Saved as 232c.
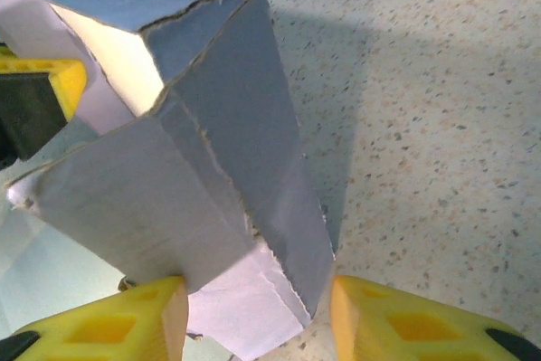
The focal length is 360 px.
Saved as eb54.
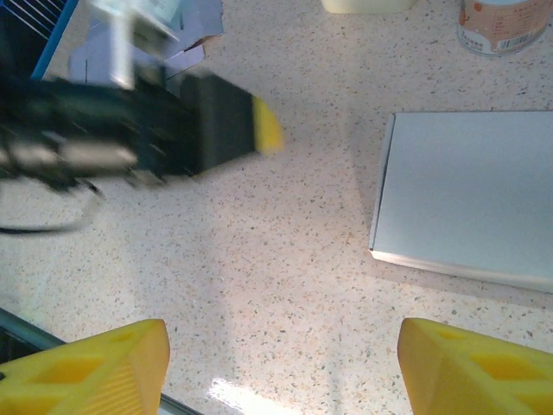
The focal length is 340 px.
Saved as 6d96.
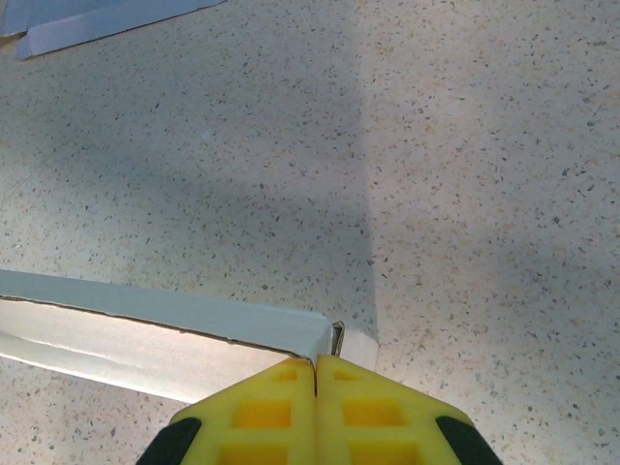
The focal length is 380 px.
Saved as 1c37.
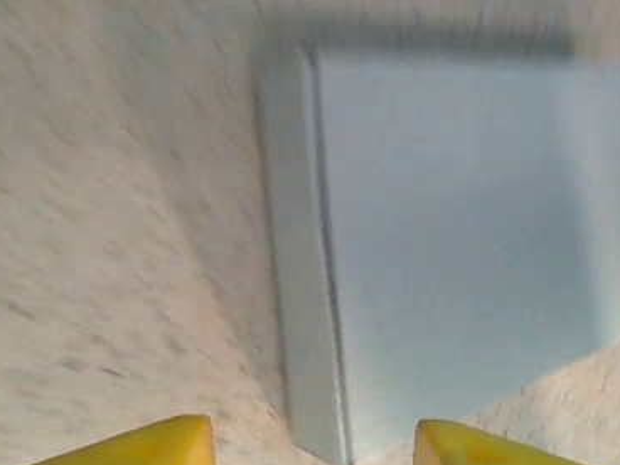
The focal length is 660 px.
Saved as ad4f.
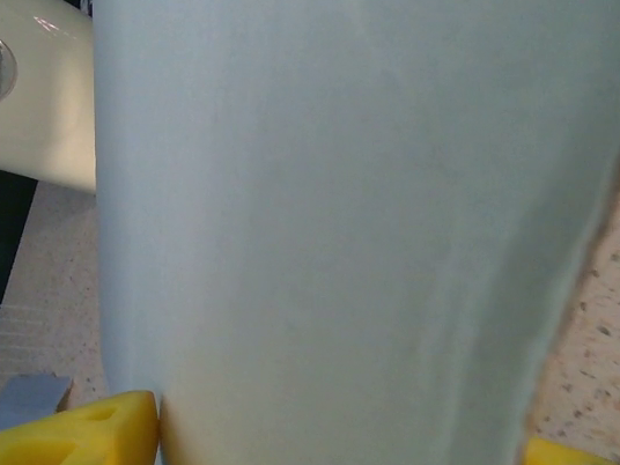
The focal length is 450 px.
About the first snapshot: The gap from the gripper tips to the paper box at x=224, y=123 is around 4.7 cm.
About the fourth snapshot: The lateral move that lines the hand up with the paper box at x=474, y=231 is 5.8 cm to the right.
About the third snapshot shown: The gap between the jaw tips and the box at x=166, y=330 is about 4.5 cm.
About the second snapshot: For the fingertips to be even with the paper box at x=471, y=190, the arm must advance 17.6 cm.
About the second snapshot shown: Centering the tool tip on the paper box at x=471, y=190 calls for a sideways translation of 15.0 cm to the right.
